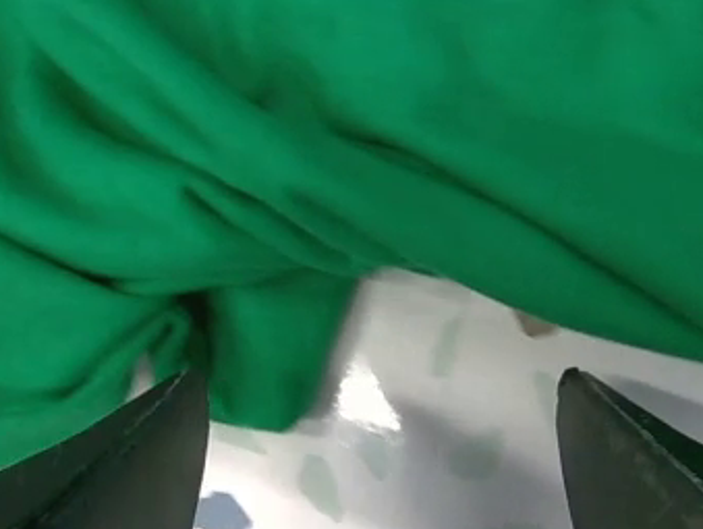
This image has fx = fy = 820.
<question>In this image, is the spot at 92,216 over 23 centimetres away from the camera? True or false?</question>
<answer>false</answer>
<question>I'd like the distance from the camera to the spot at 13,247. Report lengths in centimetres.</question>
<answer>roughly 16.5 centimetres</answer>
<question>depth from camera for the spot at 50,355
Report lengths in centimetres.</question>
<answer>roughly 16.7 centimetres</answer>
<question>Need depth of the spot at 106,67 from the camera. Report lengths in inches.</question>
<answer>roughly 6.2 inches</answer>
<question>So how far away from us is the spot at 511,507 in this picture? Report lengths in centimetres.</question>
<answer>roughly 16.3 centimetres</answer>
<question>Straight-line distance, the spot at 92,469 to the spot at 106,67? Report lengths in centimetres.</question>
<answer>roughly 8.8 centimetres</answer>
